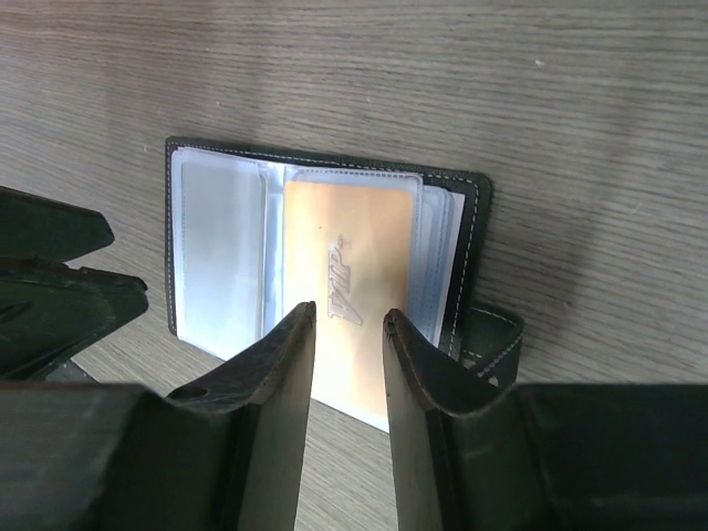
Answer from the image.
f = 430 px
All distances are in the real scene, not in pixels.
Question: I want to know how far the point at (428, 94) is from the point at (176, 58). No need to be exact.
Answer: Roughly 13 centimetres.

Question: What's the distance to the point at (187, 491) from the camera position? No need to be exact.
Answer: Roughly 5 centimetres.

Question: Estimate the extra distance from the camera to the point at (428, 94) compared with the point at (476, 403). No need to be exact.
Answer: Roughly 7 centimetres.

Question: Which of the two, the point at (147, 334) or the point at (631, 138), is further from the camera?
Answer: The point at (147, 334).

Question: Looking at this photo, is the point at (593, 117) or the point at (176, 58) farther from where the picture was taken?
Answer: The point at (176, 58).

Question: The point at (593, 117) to the point at (187, 491), how far? No need to be exact.
Answer: Roughly 13 centimetres.

Question: how far is it the point at (476, 403) to the point at (631, 138)
No need to be exact.
Answer: Roughly 9 centimetres.

